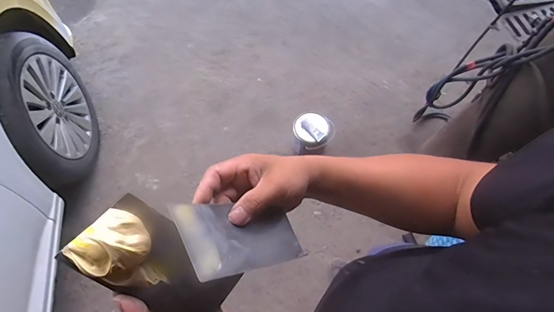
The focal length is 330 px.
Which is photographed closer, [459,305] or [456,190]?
[459,305]

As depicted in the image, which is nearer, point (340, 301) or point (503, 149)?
point (340, 301)

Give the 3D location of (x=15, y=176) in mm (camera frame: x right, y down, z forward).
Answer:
(-831, 65, 1049)

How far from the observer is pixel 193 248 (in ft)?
0.936

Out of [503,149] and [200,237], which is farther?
[503,149]

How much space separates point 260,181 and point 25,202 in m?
1.093

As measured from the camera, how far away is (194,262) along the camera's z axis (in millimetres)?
279

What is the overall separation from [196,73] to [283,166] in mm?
1630

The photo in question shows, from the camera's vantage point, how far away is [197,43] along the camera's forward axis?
1963mm

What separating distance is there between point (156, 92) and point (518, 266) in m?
1.819

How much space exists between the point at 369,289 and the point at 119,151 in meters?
1.607

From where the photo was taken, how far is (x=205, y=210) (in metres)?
0.321

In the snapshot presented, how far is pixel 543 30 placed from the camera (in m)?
0.899

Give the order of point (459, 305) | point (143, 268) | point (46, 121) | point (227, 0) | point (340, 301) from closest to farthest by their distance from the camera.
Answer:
point (459, 305) → point (143, 268) → point (340, 301) → point (46, 121) → point (227, 0)

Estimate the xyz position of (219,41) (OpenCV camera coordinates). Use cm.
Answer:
(-34.1, -68.0, 197.2)

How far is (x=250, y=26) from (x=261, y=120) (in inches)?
27.25

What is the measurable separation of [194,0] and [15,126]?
4.451 feet

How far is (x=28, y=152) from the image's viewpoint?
1.134 metres

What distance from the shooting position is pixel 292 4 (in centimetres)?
209.7

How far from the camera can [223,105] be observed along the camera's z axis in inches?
70.07

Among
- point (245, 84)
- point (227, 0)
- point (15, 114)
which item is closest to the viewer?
point (15, 114)

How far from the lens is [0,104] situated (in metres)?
1.079

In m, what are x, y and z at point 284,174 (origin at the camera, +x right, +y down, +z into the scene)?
(0.008, 0.020, 0.350)
